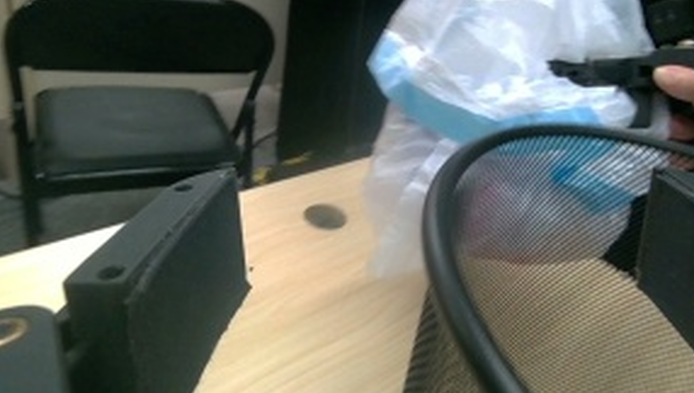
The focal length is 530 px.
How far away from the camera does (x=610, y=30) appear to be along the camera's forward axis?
370 millimetres

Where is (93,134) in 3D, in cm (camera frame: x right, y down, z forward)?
(-51.4, -12.8, 111.2)

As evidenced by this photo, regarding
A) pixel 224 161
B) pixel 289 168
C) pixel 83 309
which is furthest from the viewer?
pixel 289 168

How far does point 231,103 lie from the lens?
177.6cm

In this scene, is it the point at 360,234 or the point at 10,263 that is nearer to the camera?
the point at 10,263

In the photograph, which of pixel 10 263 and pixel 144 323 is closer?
pixel 144 323

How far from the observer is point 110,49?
93.7 cm

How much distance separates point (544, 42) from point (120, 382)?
362 mm

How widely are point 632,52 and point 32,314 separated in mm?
416

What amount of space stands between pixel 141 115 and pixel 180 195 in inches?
48.21

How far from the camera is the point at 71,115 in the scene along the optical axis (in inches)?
45.71

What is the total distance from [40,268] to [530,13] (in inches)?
17.78

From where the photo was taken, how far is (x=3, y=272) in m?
0.47

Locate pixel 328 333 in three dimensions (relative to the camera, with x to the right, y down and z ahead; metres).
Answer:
(-0.015, 0.119, 0.469)

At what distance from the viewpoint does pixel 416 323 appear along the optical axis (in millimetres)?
497

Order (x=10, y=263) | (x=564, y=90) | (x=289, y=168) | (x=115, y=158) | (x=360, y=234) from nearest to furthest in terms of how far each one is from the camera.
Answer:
(x=564, y=90) < (x=10, y=263) < (x=360, y=234) < (x=115, y=158) < (x=289, y=168)

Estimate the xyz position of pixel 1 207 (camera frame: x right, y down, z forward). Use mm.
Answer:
(-932, 26, 1505)

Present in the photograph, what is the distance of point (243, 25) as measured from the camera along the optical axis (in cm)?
98.2

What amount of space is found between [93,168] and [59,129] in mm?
142

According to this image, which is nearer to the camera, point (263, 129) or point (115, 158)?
point (115, 158)

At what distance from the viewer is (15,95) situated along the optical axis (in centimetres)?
95.4

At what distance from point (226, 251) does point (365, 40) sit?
1.69 meters

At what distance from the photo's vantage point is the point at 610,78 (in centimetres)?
35.6
